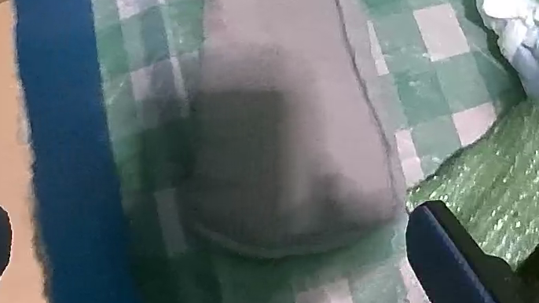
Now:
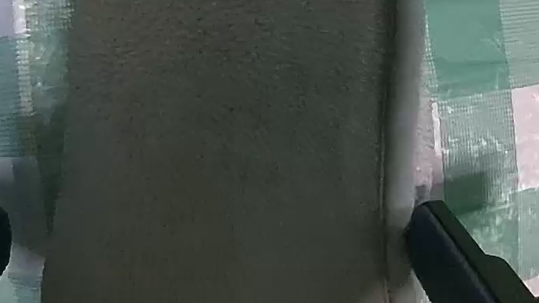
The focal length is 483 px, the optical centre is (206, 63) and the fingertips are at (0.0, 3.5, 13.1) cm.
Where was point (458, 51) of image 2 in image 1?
out of view
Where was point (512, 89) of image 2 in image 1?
[414, 11]
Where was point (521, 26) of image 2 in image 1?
out of view
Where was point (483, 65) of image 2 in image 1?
[394, 1]
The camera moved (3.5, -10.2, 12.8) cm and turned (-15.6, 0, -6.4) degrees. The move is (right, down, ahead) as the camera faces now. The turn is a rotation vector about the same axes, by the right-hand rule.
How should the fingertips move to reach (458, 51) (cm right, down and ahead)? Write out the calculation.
Match in image 1: out of view, so can't triangulate
Depth by eye ≈ 13.7 cm
Right of the camera ≈ 7.9 cm
Down from the camera ≈ -0.4 cm
Offset = (right, down, depth) − fingertips = (7.9, -0.4, 13.7) − (0.0, 3.5, 13.1) = (7.9, -3.9, 0.6) cm
Between the fingers? no
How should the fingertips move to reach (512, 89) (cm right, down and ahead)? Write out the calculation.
Match in image 1: (414, 11)
Lens distortion: large, but it has little effect on this depth
Corrected for the turn = (414, 11) rotated by (15.6, 0, 6.4) degrees = (440, -103)
Shift in y = -103 − 89 = -192 px
Pixels from centre = -103 − 63 = -166 px
Depth = (focal length × move down − pixels from centre × move ahead) ÷ shift = (483 × (-10.2) − (-166) × 12.8) ÷ (-192) = (-4926.6 − (-2124.8)) ÷ (-192) = -2801.8 ÷ (-192) = 14.6 cm
Right of the camera ≈ 10.9 cm
Down from the camera ≈ 0.9 cm
Offset = (right, down, depth) − fingertips = (10.9, 0.9, 14.6) − (0.0, 3.5, 13.1) = (10.9, -2.6, 1.5) cm
Between the fingers? no
